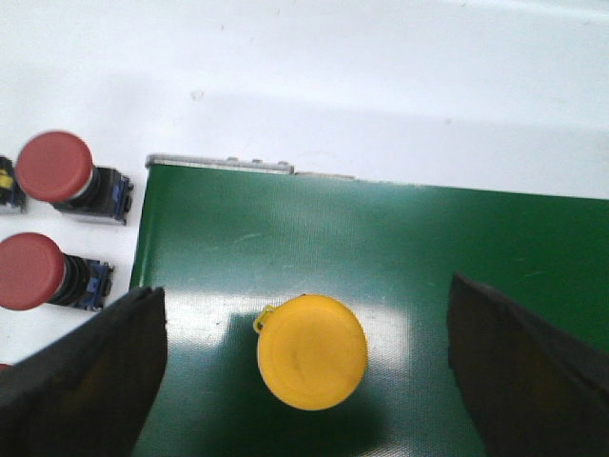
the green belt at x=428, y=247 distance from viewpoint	24 cm.
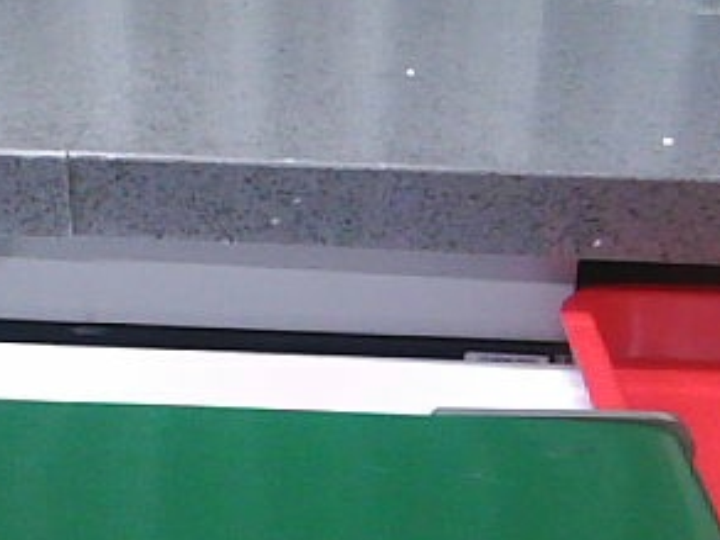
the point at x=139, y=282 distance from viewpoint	56 cm.
